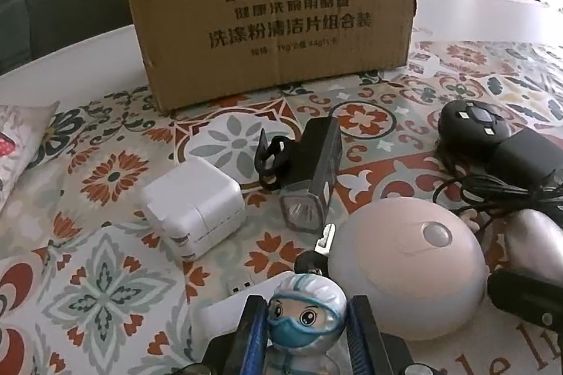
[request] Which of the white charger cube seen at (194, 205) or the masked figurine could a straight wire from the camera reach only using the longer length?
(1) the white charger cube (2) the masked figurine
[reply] 1
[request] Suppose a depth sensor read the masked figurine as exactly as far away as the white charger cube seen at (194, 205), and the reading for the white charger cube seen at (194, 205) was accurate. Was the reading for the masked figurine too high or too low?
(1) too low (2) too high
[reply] 2
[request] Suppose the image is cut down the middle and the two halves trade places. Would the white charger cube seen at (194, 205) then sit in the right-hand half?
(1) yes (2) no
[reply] 1
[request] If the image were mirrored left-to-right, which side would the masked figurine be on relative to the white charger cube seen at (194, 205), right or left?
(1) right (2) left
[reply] 2
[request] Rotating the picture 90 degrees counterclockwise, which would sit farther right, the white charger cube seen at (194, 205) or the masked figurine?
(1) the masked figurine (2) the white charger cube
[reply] 1
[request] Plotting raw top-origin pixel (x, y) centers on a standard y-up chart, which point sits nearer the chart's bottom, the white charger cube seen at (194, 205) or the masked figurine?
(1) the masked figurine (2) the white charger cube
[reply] 2
